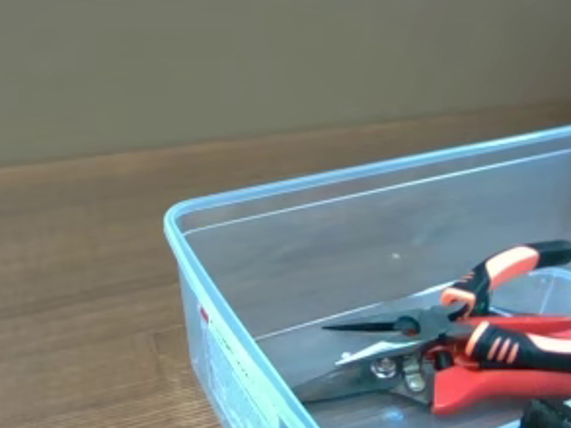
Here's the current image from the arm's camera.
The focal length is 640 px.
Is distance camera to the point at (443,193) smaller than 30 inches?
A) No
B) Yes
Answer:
B) Yes
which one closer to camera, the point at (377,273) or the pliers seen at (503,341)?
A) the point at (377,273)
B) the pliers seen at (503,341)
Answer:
B) the pliers seen at (503,341)
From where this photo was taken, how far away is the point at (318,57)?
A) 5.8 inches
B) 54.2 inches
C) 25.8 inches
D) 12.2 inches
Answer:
C) 25.8 inches
